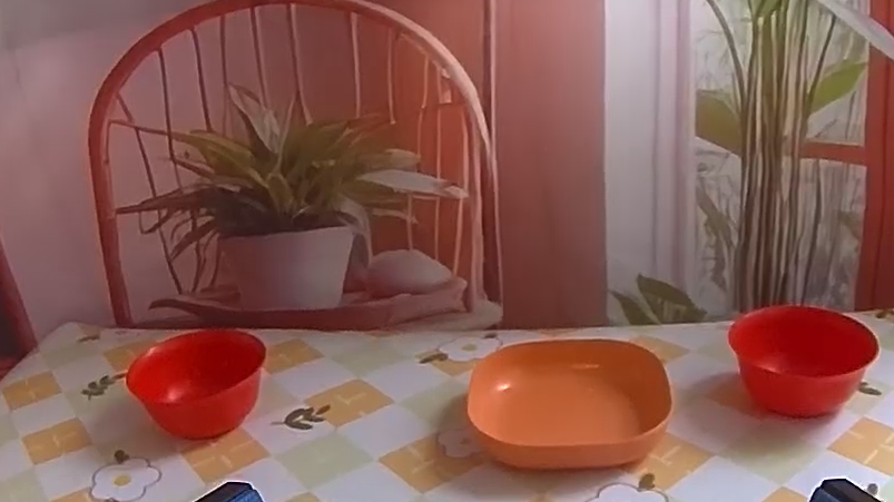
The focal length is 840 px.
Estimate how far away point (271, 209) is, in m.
0.82
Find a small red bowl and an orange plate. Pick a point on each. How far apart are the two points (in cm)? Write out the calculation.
Small red bowl: pixel (825, 351), depth ≈ 65.4 cm
Orange plate: pixel (552, 401), depth ≈ 64.5 cm
Difference across the image ≈ 22.7 cm
Depth difference = 65.4 - 64.5 = 0.9 cm
Straight-line distance = sqrt(difference across the image^2 + depth difference^2) = sqrt(22.7^2 + 0.9^2) = 22.7 cm
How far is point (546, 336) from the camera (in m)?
0.77
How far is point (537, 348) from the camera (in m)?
0.67
